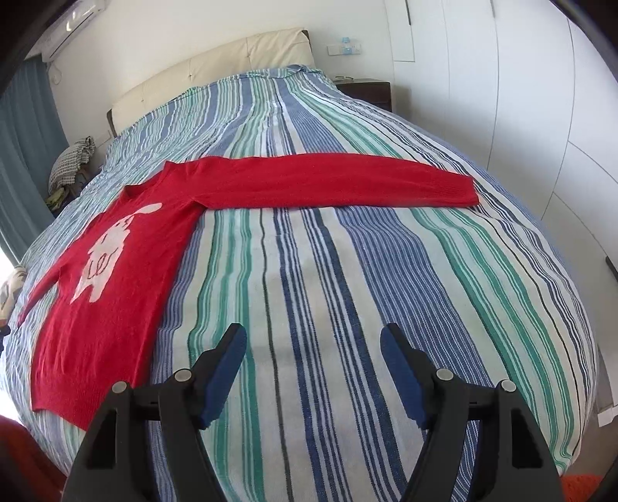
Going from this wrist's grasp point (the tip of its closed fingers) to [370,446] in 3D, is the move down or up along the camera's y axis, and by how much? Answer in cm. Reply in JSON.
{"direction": "down", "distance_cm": 6.1}

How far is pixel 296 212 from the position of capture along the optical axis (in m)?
0.236

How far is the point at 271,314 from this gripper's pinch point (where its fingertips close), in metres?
0.047

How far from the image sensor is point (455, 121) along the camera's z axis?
3.119ft

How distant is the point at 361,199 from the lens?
0.228 meters

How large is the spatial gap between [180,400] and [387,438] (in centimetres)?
10.6

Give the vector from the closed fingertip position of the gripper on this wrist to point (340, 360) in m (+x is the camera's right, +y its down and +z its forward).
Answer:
(0.016, 0.020, 0.008)

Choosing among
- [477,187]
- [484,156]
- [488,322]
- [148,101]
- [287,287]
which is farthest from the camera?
[148,101]

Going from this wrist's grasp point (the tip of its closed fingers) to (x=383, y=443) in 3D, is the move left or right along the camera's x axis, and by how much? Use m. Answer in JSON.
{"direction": "right", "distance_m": 0.037}

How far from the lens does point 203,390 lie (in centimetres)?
6.5

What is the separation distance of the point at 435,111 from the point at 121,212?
1.607 metres

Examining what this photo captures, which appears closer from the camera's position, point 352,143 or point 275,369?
point 275,369

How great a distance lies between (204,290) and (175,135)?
1.187 metres

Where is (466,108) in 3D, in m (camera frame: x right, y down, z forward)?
(0.779, -0.799, 0.819)

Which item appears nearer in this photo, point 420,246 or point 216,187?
point 420,246

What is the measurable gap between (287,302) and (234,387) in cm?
7.0

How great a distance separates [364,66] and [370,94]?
17.55 inches

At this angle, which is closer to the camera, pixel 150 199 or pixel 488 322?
pixel 488 322

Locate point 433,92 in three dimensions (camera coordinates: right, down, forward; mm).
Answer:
(741, -1063, 1022)

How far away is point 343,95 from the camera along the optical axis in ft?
2.386

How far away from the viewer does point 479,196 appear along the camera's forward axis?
8.18 inches

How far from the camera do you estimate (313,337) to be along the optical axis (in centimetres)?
14.9

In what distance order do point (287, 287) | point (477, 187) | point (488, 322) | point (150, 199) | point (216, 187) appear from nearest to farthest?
1. point (488, 322)
2. point (287, 287)
3. point (477, 187)
4. point (216, 187)
5. point (150, 199)

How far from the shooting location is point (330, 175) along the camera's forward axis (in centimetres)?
26.2

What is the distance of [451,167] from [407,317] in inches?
8.54

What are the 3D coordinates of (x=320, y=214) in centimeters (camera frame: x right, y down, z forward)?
(0.8, -5.1, 22.6)

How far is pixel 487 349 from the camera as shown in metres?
0.116
